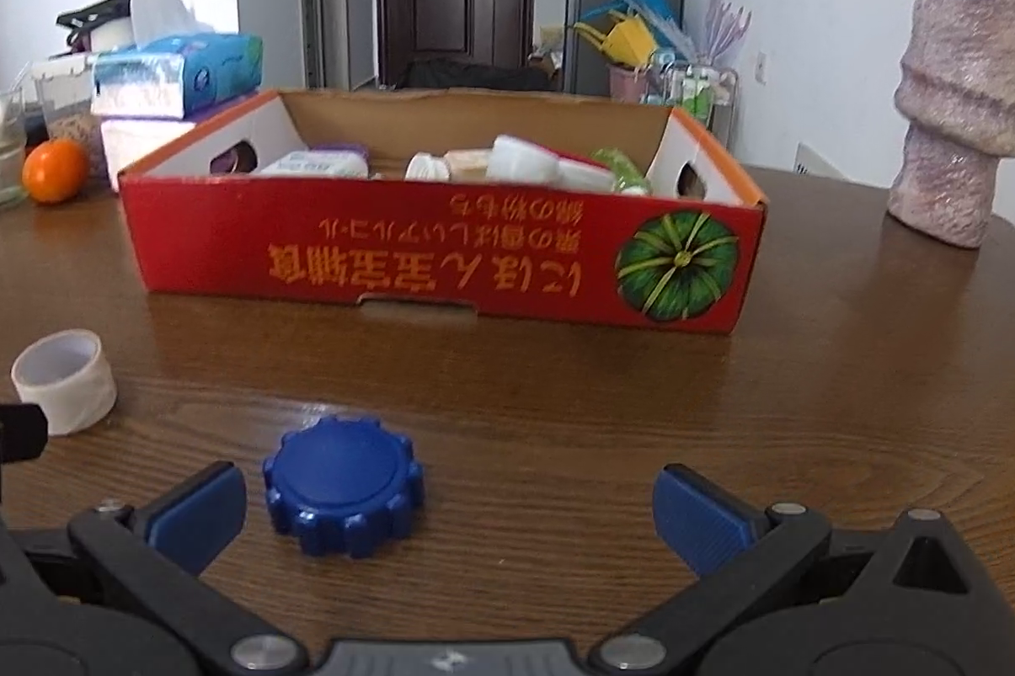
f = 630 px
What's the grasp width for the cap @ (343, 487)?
I'd estimate 0.052 m.
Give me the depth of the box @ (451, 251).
Maybe 0.285 m.
